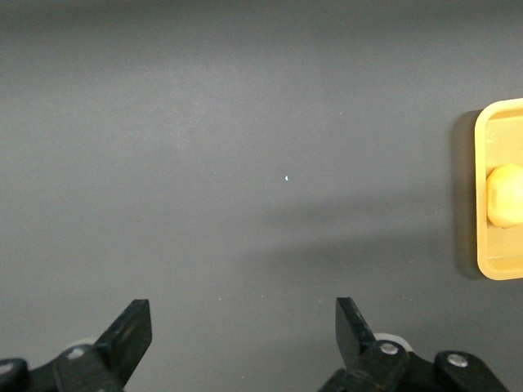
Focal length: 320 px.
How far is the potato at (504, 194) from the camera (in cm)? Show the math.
Real span ≈ 9.1 cm
Edges: (504, 164), (504, 228)
Apparent span = 228 - 164 = 64 px
Depth = focal length · real span / apparent span = 320 · 9.1 / 64 = 45.5 cm
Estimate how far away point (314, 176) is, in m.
0.47
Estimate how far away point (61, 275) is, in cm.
49.4
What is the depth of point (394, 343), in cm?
10.8
